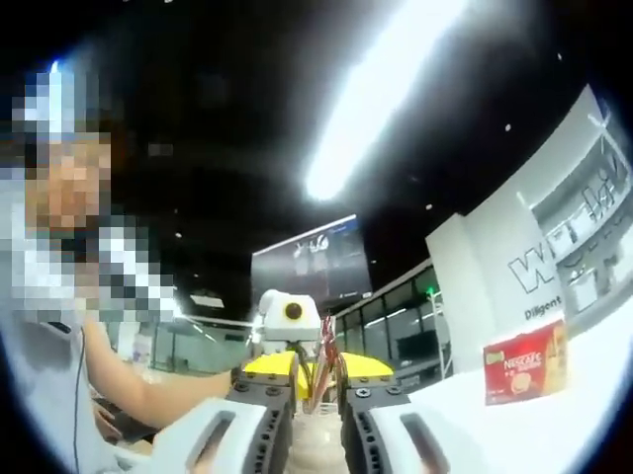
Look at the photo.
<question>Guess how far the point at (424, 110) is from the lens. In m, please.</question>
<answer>1.41 m.</answer>
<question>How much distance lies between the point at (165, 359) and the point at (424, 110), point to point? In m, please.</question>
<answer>6.74 m.</answer>
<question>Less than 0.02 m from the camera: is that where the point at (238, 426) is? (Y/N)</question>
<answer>N.</answer>
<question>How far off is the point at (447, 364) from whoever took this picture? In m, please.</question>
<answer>1.82 m.</answer>
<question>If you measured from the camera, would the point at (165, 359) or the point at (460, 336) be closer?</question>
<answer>The point at (460, 336).</answer>
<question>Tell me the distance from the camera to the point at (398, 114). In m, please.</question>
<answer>1.50 m.</answer>
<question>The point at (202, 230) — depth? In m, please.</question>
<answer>2.68 m.</answer>
